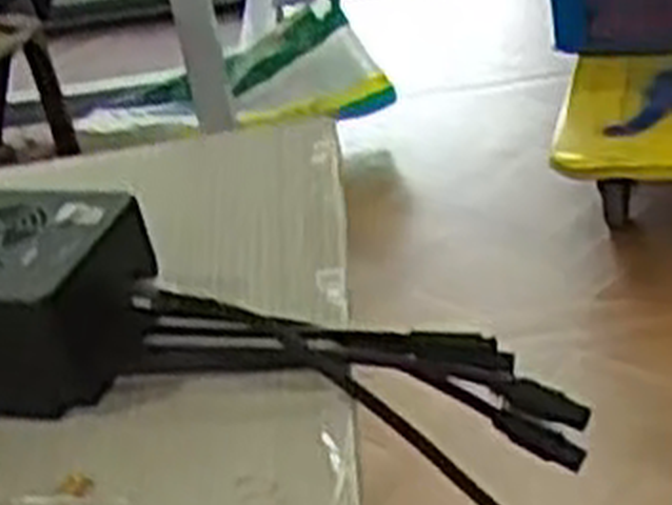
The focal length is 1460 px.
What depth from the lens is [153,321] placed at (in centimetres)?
50.2

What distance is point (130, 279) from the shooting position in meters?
0.51

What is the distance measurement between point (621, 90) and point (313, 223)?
4.993ft

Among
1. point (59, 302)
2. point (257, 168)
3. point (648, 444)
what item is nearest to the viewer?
point (59, 302)

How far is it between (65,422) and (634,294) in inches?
56.49

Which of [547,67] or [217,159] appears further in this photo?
[547,67]

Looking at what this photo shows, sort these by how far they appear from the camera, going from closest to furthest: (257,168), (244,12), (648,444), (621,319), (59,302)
(59,302), (257,168), (648,444), (621,319), (244,12)

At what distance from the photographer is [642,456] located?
1.56m

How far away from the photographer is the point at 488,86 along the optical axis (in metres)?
2.40

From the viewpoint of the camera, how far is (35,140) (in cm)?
248.8

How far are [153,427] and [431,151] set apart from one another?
182.6 centimetres

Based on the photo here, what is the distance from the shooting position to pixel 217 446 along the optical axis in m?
0.46

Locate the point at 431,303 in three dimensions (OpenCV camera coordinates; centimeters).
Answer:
(12.1, 6.6, 185.6)

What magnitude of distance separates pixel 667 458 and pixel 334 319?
112.2 cm

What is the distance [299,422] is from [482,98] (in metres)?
1.95

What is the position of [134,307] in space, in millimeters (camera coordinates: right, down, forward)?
(-69, 19, 500)

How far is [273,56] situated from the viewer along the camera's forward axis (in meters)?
2.41

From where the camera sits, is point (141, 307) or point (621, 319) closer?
point (141, 307)

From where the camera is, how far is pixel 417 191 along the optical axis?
2.23 meters

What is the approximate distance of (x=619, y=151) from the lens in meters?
1.87

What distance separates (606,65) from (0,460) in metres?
1.66

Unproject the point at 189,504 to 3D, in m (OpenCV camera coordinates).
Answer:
(-0.044, 0.076, 0.442)

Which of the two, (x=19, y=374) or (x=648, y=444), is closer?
(x=19, y=374)
